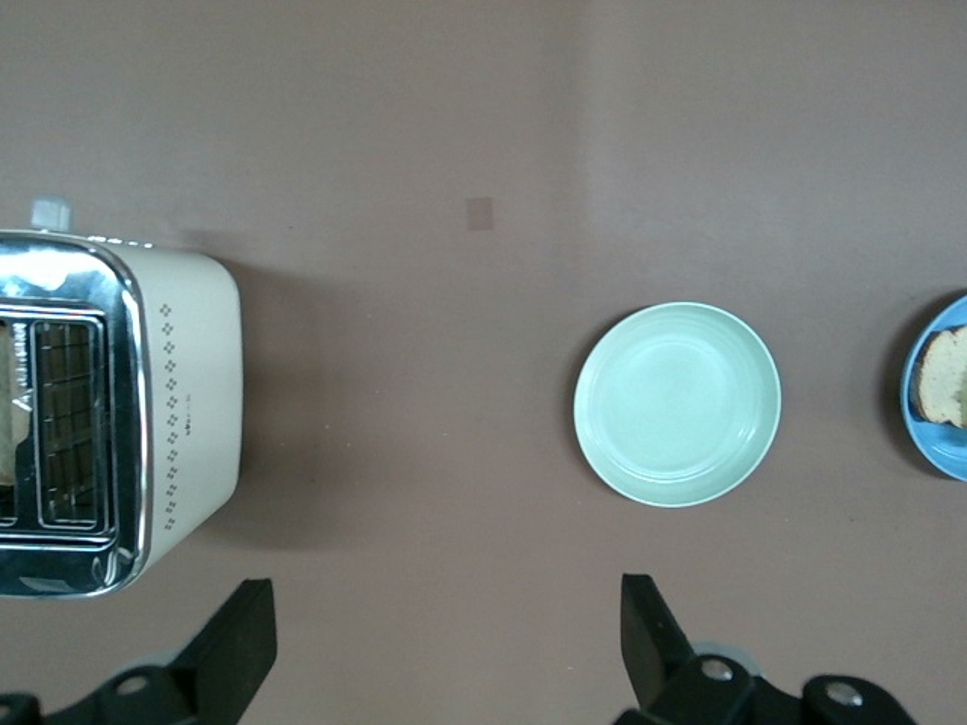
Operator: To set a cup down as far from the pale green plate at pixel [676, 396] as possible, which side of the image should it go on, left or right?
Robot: Left.
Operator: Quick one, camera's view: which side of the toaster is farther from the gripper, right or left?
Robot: Left.
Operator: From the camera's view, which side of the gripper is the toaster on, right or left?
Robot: Left.
